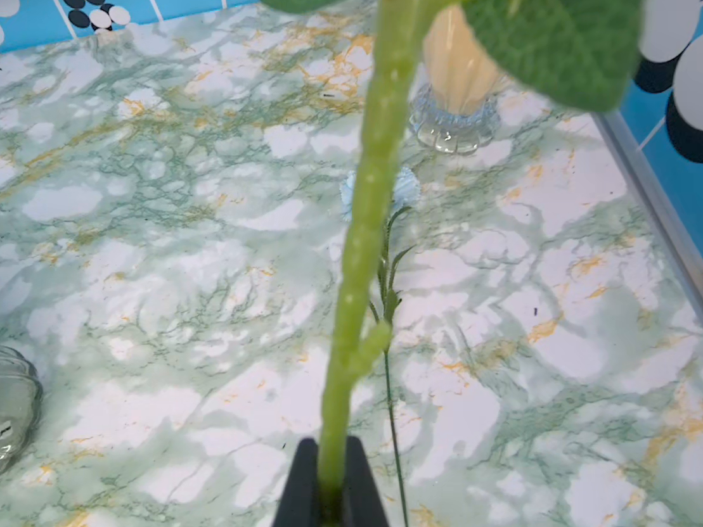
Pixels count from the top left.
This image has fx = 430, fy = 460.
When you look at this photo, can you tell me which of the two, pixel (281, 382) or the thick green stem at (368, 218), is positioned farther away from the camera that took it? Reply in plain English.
That would be pixel (281, 382).
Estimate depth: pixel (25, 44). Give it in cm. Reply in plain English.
Looks like 50.3 centimeters.
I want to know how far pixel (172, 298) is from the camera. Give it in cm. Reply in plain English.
Depth: 37.7 centimeters.
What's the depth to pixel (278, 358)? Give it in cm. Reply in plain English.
Approximately 35.8 centimeters.
